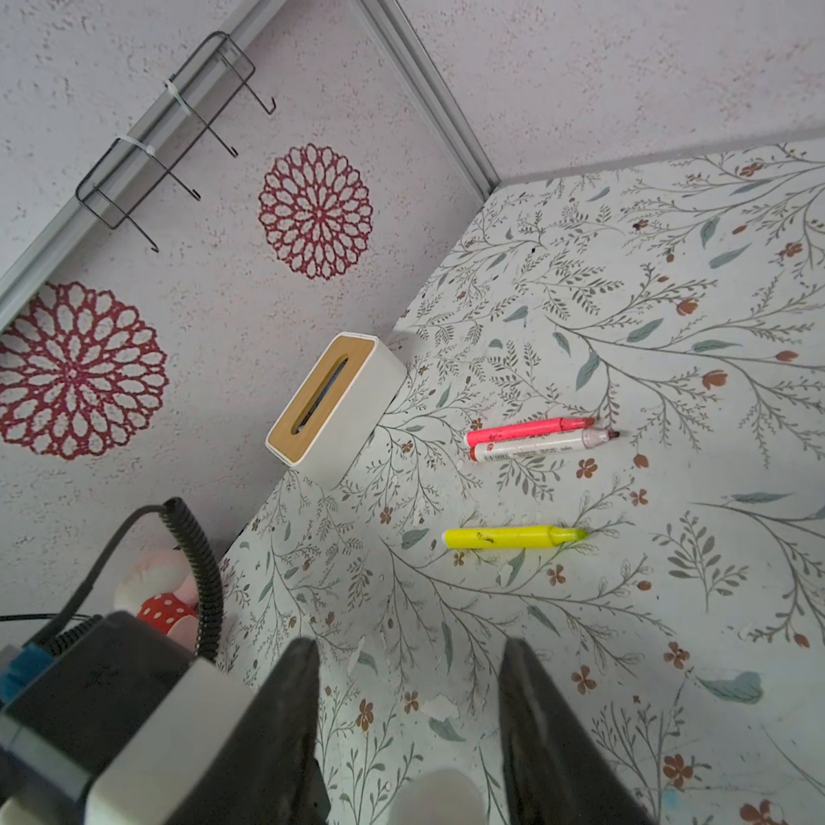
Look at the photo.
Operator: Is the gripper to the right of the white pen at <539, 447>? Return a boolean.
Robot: False
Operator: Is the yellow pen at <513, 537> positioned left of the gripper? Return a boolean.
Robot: False
